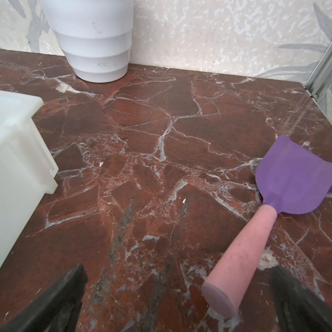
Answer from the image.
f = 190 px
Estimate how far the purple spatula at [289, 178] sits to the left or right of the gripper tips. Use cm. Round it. It comes to 13 cm to the right.
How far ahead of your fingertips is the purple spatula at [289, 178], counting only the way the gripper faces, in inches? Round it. Estimated 5 in.
